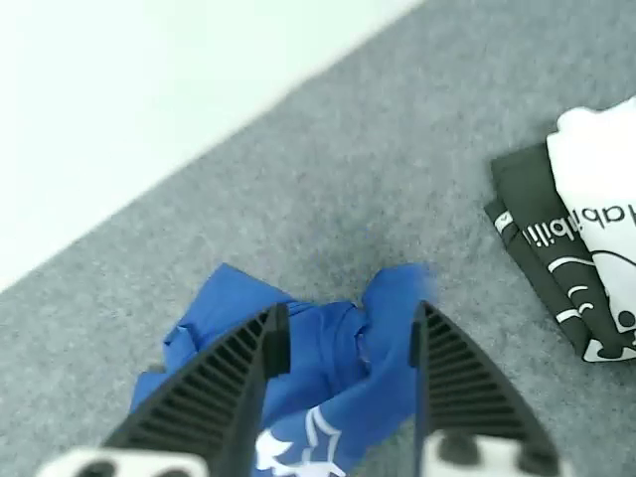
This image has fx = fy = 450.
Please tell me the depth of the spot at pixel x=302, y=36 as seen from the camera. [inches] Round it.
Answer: 16 inches
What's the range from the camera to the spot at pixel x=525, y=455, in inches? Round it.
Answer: 3 inches
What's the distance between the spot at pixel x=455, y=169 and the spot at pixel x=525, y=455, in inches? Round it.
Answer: 12 inches
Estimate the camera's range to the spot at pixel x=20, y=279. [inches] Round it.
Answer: 14 inches
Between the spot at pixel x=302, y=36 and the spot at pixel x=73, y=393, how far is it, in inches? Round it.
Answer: 13 inches
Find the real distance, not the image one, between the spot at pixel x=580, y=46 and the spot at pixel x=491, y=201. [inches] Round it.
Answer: 7 inches
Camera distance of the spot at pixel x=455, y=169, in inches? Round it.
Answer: 14 inches
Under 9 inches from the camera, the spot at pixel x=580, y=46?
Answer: no
